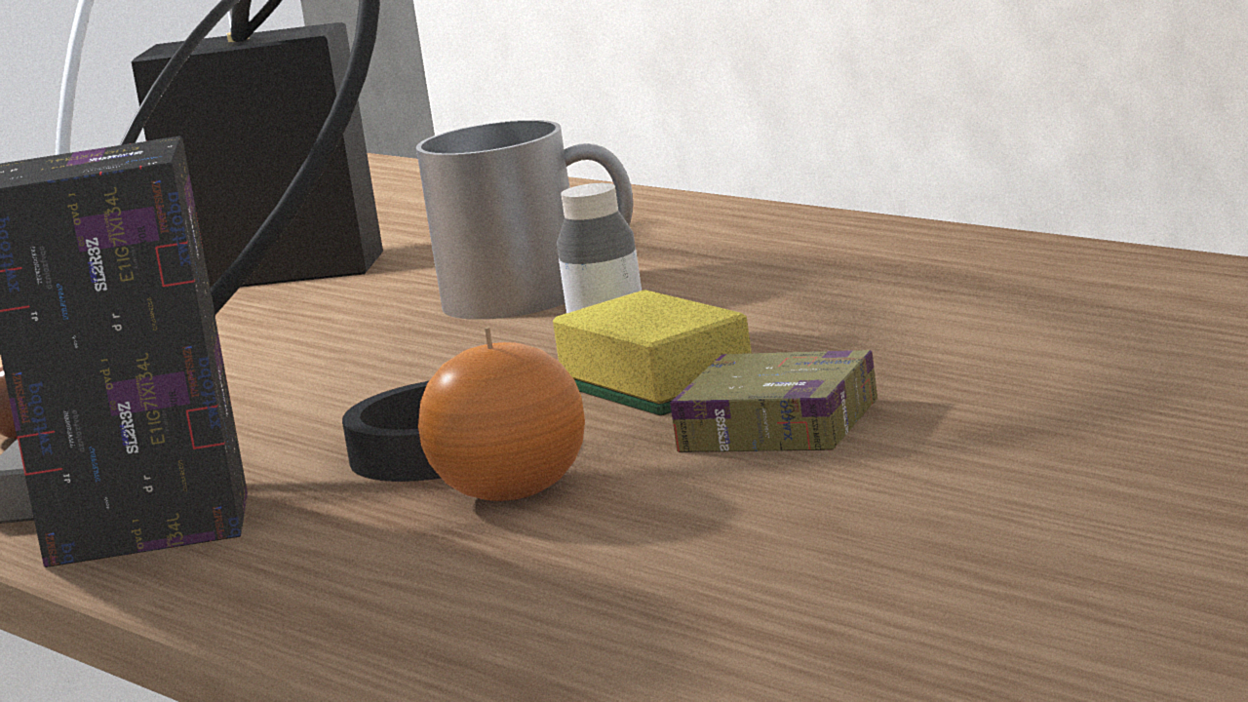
The bottle located at (596, 248) appears at a camera distance of 1.56 m.
For the mug located at (503, 214) versus the sponge located at (645, 346), the deeper object is the mug.
The depth at the box located at (774, 402) is 1.36 m.
Seen from the camera, the spot at (2, 439) lies at a depth of 1.58 m.
From the viewpoint of this photo, the spot at (1222, 541) is 1.17 m away.
The real-world distance between the box located at (774, 402) and the sponge located at (645, 346) is approximately 0.10 m.
